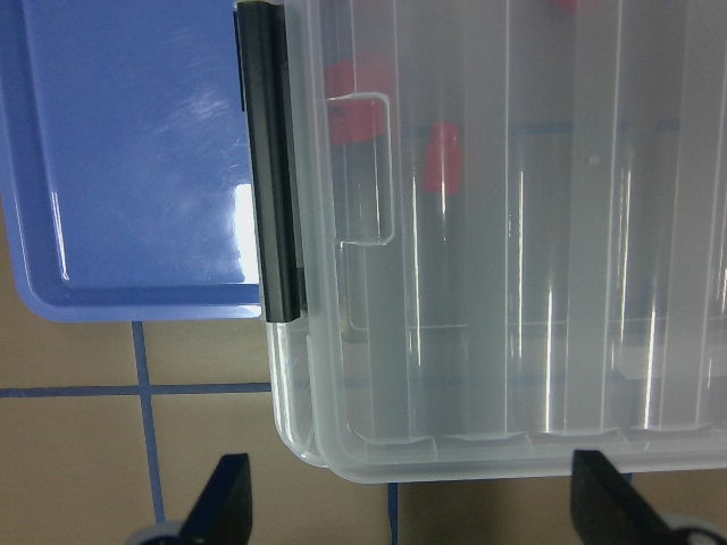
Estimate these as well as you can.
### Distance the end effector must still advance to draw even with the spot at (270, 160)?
Approximately 13.9 centimeters.

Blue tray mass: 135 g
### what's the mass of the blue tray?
135 g

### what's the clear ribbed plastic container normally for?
storing things

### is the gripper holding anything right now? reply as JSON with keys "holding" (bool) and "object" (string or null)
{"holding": false, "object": null}

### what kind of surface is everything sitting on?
tan tile-like surface with blue lines

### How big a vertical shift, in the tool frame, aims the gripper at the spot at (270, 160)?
Up by 10.6 centimeters.

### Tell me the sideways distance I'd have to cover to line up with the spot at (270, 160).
Left by 6.5 centimeters.

